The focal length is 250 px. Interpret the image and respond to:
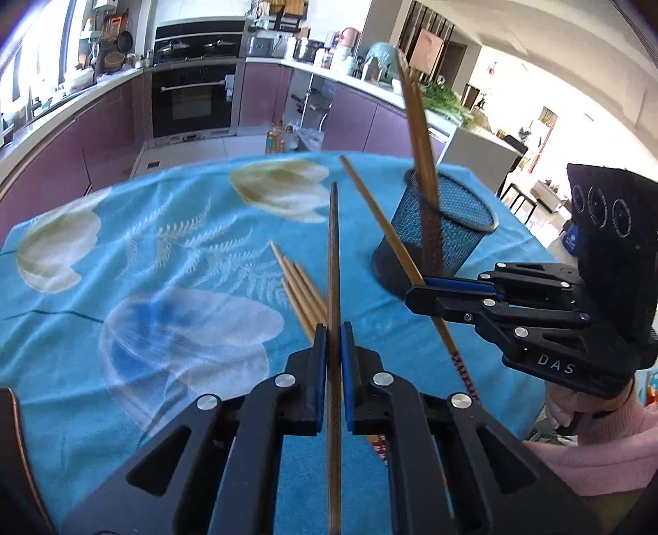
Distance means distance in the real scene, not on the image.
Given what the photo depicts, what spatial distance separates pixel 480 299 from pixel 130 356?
232 millimetres

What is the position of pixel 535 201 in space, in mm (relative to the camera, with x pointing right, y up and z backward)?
(1926, 609, -1754)

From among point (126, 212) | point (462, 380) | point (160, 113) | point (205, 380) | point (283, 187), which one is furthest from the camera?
point (160, 113)

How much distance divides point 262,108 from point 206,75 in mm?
656

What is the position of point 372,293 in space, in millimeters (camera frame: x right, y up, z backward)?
(37, -24, -226)

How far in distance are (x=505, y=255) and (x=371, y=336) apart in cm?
28.8

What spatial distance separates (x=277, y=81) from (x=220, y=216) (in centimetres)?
229.2

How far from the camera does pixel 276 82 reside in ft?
5.98

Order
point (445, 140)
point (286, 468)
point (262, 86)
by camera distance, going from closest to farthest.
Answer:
point (286, 468)
point (445, 140)
point (262, 86)

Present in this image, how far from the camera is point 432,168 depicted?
0.20 m

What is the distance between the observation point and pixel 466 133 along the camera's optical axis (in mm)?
681

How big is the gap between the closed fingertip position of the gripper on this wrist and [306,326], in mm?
60

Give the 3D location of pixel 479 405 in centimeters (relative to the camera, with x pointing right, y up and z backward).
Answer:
(4.7, -4.4, -6.2)

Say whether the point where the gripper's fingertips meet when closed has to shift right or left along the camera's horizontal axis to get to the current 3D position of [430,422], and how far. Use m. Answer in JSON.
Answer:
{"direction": "right", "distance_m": 0.032}

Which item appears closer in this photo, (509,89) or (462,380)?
(462,380)

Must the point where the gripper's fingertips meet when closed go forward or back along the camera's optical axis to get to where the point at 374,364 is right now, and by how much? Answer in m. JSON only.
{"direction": "back", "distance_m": 0.036}

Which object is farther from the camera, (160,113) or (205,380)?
(160,113)

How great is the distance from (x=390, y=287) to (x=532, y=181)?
18.906 ft

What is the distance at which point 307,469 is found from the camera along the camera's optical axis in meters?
0.12

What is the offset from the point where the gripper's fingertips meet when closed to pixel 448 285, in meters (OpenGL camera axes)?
(0.071, 0.023, -0.013)

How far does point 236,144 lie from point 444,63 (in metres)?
3.43

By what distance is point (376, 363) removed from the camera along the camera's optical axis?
96mm

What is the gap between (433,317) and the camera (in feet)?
0.50

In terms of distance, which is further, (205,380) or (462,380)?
(462,380)

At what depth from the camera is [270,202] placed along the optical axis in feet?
0.91

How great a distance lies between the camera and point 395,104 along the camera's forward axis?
2.776ft

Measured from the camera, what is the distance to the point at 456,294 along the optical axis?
5.11 inches
